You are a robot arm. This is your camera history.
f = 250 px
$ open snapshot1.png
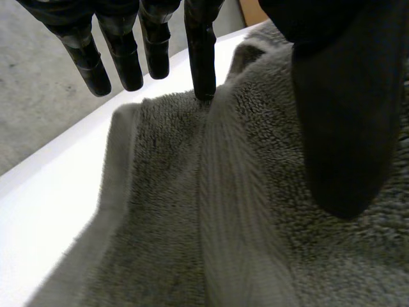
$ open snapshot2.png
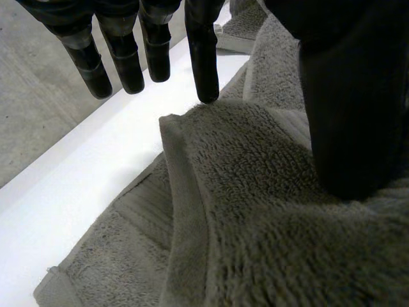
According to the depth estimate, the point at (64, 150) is 44.6 centimeters from the camera.
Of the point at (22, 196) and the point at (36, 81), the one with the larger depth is the point at (36, 81).
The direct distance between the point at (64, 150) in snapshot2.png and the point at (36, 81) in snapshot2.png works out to 14.4 centimeters.
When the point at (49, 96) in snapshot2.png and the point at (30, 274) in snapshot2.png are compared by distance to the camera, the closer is the point at (30, 274) in snapshot2.png.
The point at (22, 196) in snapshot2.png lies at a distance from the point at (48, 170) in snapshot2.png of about 5.5 centimeters.
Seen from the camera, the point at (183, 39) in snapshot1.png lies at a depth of 90.6 centimeters.
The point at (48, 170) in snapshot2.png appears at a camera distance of 41.0 centimeters.
